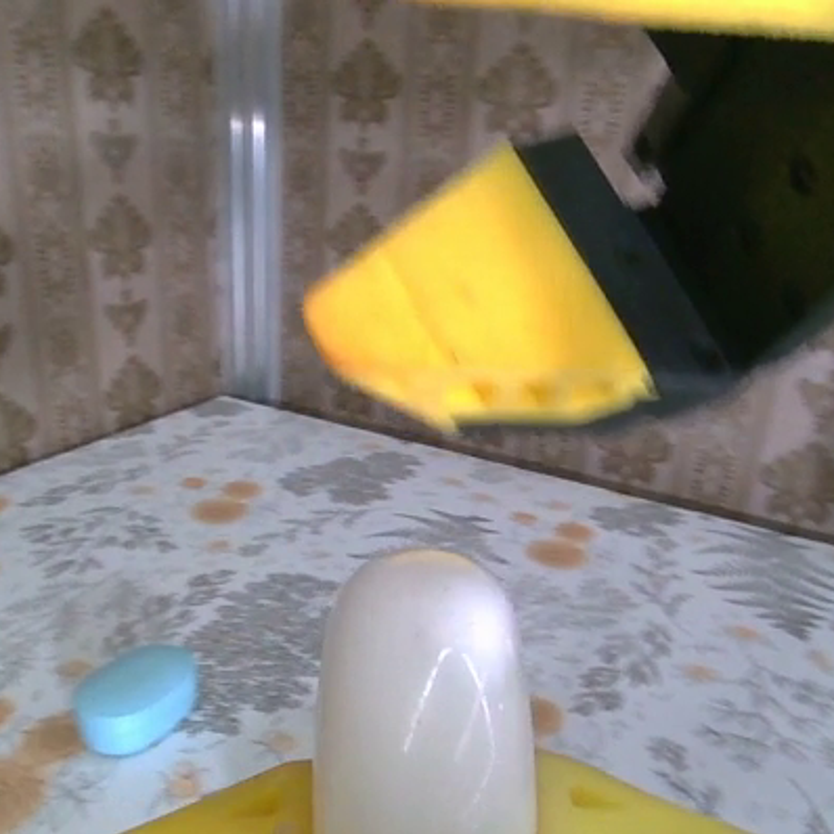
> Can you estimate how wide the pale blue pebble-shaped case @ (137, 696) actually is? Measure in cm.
Somewhere near 5.4 centimeters.
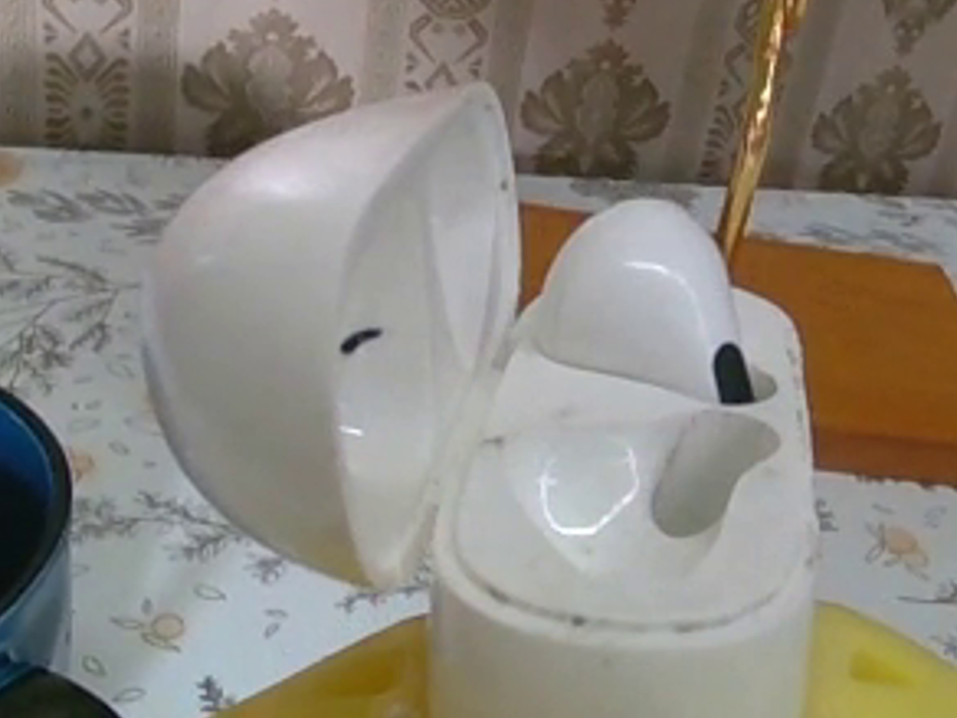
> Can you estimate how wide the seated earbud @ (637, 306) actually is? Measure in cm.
Somewhere near 1.3 centimeters.
